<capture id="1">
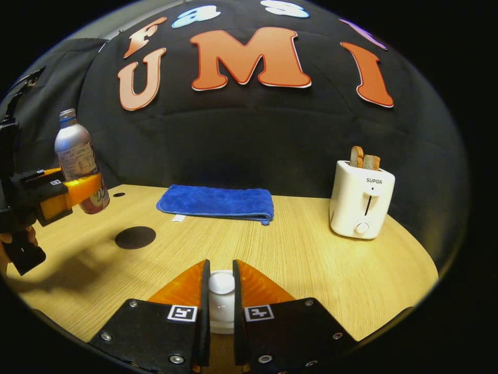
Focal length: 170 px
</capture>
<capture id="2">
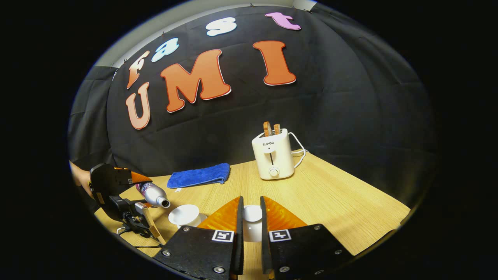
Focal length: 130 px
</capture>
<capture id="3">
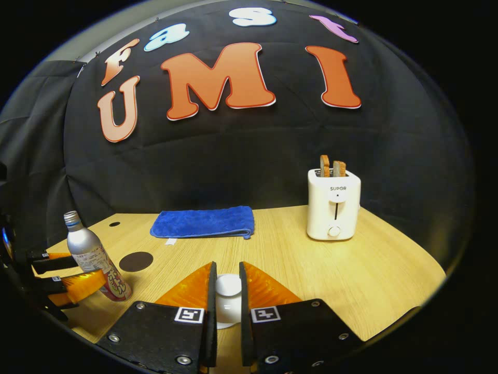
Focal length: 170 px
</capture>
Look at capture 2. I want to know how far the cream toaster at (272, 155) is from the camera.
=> 37.7 centimetres
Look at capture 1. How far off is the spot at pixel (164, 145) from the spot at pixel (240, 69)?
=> 41.9 centimetres
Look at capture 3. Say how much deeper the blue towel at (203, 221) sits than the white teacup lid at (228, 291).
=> 40.8 centimetres
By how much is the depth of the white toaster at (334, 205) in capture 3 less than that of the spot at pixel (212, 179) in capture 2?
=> 16.4 centimetres
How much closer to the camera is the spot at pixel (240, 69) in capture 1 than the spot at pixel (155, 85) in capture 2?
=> 10.0 centimetres
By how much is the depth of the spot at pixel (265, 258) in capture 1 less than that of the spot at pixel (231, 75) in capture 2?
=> 24.5 centimetres
